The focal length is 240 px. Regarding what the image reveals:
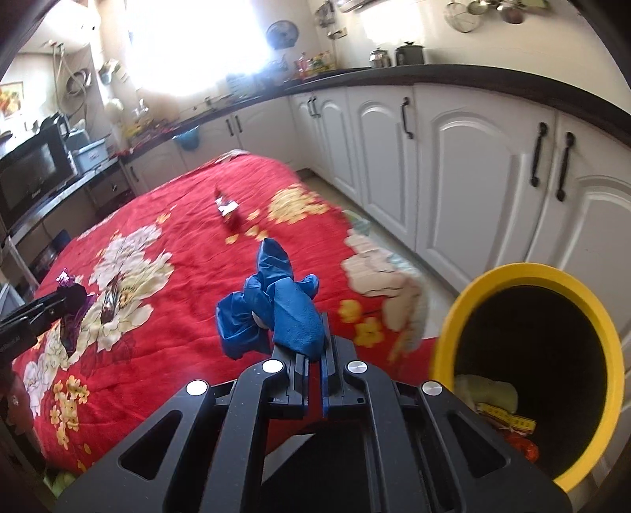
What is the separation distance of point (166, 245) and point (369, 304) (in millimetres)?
291

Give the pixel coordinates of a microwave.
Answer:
[31, 169]

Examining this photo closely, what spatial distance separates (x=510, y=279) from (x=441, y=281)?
645 millimetres

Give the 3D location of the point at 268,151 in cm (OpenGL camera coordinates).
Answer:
(-32.0, 76.8, -158.9)

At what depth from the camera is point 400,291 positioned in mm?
190

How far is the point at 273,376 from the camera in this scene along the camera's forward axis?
0.243 ft

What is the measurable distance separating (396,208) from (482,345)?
2.270 feet

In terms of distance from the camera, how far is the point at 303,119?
1370mm

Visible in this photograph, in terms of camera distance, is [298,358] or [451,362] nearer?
[298,358]

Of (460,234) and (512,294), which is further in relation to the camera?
(460,234)

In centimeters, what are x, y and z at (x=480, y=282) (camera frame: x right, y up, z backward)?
(17.9, -2.5, -21.5)

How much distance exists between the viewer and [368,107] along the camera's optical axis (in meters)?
0.715

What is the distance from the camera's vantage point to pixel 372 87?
628mm

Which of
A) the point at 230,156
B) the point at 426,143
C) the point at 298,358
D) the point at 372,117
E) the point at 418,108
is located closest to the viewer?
the point at 298,358

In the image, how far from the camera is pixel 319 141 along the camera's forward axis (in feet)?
4.326

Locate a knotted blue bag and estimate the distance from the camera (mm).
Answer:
[275,312], 106 mm

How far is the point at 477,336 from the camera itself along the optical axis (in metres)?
0.232

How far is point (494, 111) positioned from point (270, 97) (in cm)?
149.5

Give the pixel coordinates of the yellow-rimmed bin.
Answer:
(528,277)

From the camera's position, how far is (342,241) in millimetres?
227
